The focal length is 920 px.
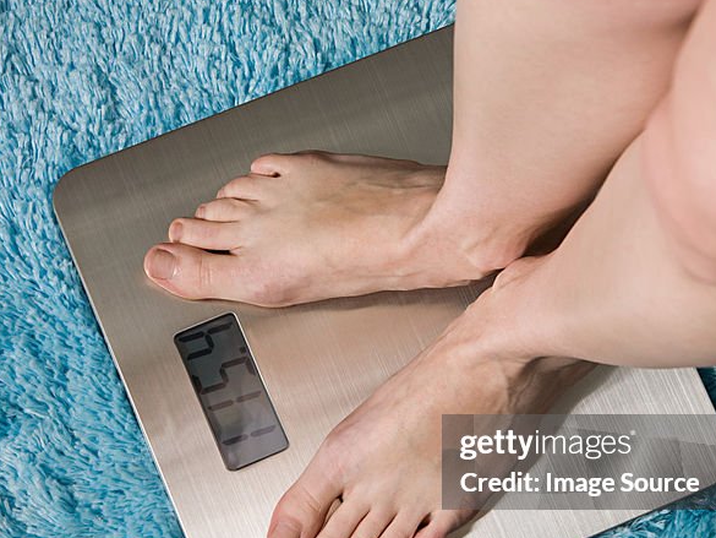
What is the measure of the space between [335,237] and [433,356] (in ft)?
0.34

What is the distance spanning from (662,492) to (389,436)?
0.20 m

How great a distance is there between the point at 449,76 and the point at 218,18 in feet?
0.65

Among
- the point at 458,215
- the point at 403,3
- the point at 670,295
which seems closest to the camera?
the point at 670,295

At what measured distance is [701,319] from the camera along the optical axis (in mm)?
344

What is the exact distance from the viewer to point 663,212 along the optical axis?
1.01 ft

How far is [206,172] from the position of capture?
0.68 meters

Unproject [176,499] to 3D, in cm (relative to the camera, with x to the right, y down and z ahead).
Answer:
(-12, 15, 61)

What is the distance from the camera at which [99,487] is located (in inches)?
25.3

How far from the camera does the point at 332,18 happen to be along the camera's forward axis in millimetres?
765

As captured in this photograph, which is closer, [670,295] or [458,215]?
[670,295]

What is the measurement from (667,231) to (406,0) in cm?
51

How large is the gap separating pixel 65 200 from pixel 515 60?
38 cm

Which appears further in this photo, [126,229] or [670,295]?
[126,229]

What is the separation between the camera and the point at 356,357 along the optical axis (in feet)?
2.08

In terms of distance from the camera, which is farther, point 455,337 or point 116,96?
point 116,96

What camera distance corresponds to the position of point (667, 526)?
2.13 ft

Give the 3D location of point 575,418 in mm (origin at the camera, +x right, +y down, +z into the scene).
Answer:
(148, 102, 632)

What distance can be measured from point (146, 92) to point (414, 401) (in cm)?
34

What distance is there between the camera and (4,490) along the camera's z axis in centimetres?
64

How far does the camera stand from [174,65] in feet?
2.44

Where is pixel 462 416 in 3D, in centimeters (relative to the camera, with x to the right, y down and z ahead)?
(6, 9, 57)

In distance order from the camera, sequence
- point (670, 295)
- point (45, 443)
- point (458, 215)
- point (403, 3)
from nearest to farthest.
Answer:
1. point (670, 295)
2. point (458, 215)
3. point (45, 443)
4. point (403, 3)
